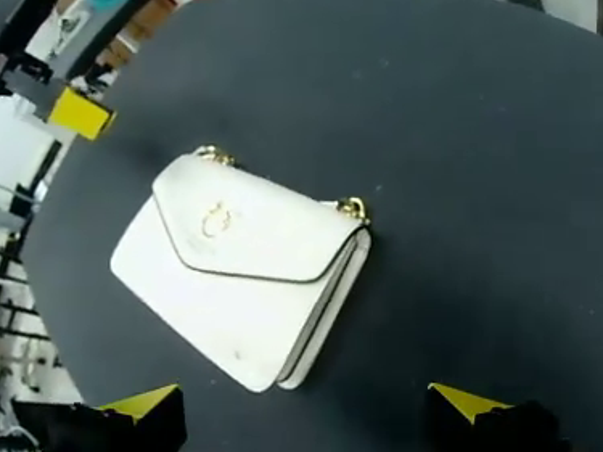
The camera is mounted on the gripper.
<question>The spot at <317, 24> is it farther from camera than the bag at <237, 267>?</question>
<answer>Yep.</answer>
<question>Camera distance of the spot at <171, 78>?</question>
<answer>About 49.8 centimetres.</answer>
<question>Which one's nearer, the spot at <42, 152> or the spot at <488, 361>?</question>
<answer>The spot at <488, 361>.</answer>
